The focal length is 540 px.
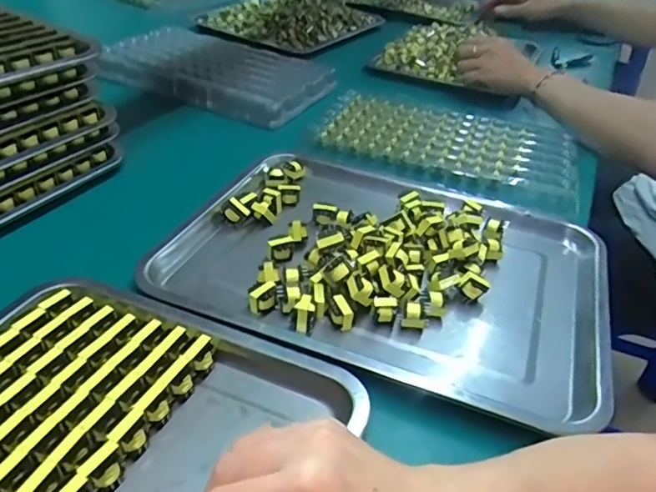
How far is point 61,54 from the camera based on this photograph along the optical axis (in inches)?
20.73

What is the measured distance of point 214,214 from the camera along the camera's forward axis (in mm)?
553

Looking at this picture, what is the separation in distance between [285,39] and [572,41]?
65.0 centimetres

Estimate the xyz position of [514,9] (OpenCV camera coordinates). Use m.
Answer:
(0.367, -0.465, 1.054)

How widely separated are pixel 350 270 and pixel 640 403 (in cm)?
128.7

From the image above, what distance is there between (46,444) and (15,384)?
0.05m

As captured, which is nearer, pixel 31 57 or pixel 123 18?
pixel 31 57

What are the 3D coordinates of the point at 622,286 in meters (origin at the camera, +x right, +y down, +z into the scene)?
(0.517, 0.071, 0.942)

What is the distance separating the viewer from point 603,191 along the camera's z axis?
3.416 ft

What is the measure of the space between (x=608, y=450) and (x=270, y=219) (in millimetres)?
366

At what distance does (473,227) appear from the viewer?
1.776ft

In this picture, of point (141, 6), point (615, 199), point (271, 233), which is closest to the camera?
point (271, 233)

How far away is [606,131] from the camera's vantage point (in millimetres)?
779

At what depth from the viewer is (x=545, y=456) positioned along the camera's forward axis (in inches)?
11.68

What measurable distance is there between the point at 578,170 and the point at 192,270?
0.49 meters

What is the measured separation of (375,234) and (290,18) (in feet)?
2.40

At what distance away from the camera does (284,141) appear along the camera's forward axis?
2.327 feet

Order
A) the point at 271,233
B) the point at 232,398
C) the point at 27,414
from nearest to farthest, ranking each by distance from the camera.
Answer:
the point at 27,414, the point at 232,398, the point at 271,233

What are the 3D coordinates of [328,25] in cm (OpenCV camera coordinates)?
(0.1, -45.1, 109.6)

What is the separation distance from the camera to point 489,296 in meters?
0.49

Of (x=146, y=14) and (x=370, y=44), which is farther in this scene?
(x=146, y=14)

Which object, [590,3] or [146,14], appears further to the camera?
[146,14]

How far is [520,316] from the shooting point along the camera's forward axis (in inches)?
18.84
